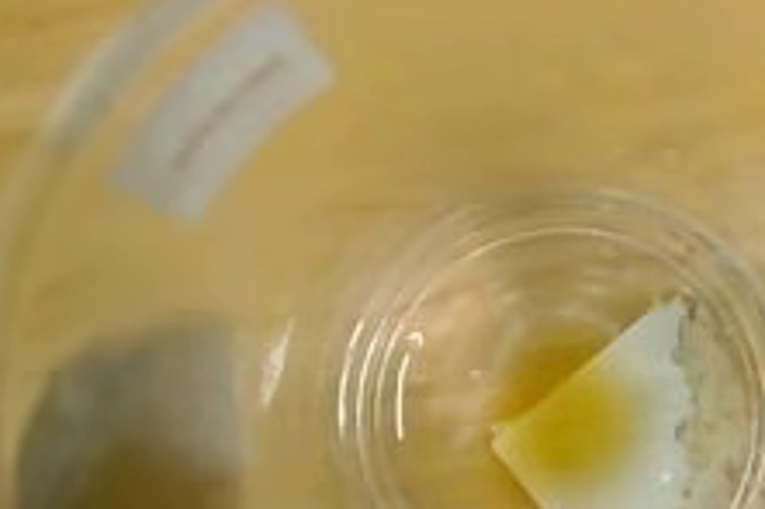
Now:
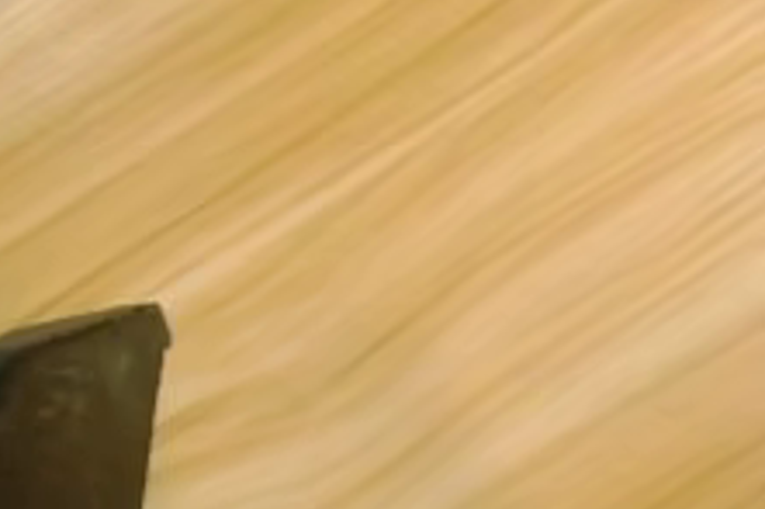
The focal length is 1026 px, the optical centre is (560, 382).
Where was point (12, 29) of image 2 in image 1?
out of view
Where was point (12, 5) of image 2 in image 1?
out of view
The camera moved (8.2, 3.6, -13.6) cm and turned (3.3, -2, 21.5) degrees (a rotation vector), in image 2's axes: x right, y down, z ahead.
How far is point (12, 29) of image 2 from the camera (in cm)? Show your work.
Match in image 1: out of view, so can't triangulate
Depth ≈ 28.9 cm
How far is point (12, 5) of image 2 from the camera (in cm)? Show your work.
Match in image 1: out of view, so can't triangulate
Depth ≈ 29.0 cm
